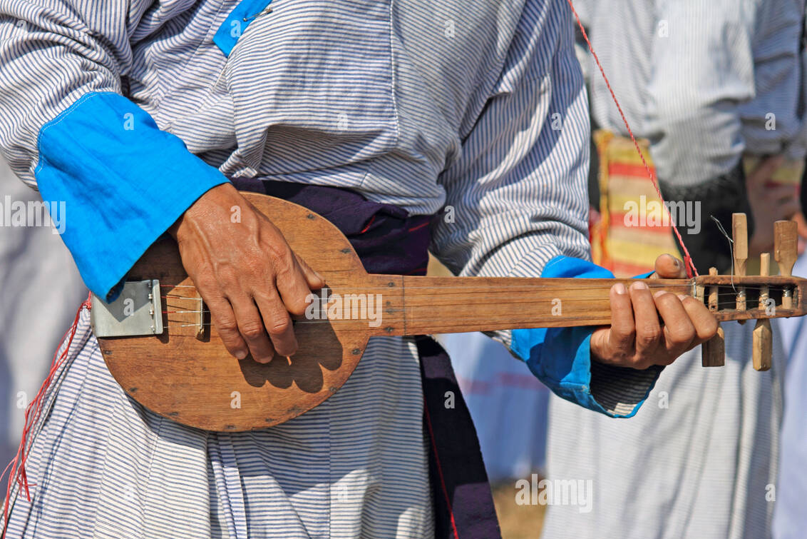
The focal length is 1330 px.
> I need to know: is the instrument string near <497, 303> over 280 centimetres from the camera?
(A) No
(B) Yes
A
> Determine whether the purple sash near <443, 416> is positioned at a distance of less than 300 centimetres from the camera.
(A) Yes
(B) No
A
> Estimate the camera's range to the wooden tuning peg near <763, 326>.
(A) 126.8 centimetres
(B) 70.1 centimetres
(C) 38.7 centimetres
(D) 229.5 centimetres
A
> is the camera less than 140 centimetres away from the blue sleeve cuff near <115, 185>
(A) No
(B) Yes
B
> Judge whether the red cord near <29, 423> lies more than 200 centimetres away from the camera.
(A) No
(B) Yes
A
